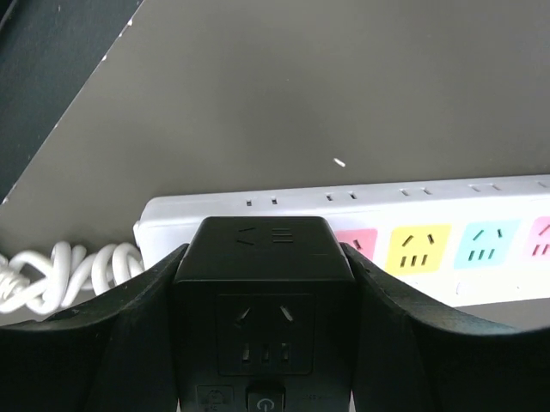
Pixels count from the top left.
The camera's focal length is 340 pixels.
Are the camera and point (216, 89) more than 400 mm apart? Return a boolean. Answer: False
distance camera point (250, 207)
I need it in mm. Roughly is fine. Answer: Approximately 169 mm
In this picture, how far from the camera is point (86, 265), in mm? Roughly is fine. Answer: Approximately 171 mm
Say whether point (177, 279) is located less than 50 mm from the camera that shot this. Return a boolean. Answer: False
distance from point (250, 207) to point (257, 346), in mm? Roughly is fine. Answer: Approximately 73 mm
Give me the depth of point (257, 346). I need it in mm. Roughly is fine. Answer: Approximately 113 mm
